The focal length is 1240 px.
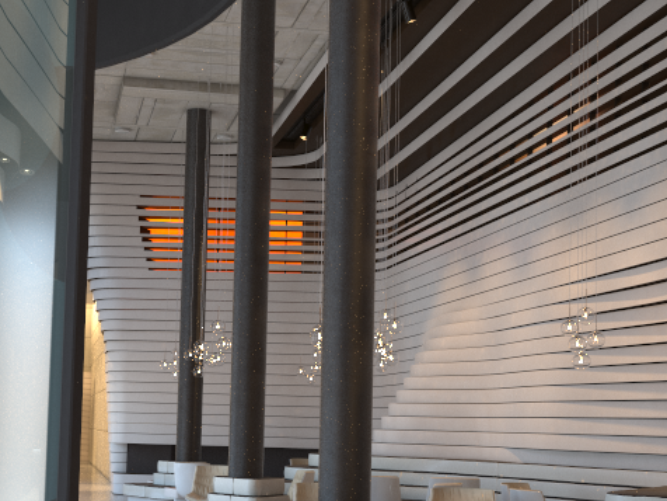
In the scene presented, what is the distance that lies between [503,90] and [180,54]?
4314mm

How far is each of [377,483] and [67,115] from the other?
37.8 ft

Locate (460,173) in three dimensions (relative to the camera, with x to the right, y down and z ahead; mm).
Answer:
(1775, -1074, 17644)

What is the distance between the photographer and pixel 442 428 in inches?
627

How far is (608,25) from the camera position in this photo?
12931mm

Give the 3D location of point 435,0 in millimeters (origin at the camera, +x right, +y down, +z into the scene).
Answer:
(1101, -2720, 13825)

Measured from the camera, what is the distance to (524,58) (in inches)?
564

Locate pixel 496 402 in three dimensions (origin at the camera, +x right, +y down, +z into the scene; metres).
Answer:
(2.01, 1.88, 15.34)

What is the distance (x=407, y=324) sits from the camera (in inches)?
763

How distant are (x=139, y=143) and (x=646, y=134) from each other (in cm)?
1133

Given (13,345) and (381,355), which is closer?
(13,345)

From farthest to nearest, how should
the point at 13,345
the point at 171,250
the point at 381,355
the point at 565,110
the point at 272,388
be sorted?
the point at 171,250 → the point at 272,388 → the point at 565,110 → the point at 381,355 → the point at 13,345

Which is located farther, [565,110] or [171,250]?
[171,250]

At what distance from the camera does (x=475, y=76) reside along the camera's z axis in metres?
15.4

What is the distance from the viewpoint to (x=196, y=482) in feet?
49.0

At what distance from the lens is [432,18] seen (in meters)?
14.4

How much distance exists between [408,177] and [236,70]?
14.0 feet

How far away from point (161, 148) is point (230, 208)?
158 centimetres

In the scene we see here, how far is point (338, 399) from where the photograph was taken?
8.66 m

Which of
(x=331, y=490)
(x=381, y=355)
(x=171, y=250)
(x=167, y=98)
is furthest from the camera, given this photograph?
(x=171, y=250)

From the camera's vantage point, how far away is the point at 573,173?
44.5 ft

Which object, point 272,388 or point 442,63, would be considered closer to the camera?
point 442,63

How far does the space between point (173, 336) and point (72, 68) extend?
64.4 feet
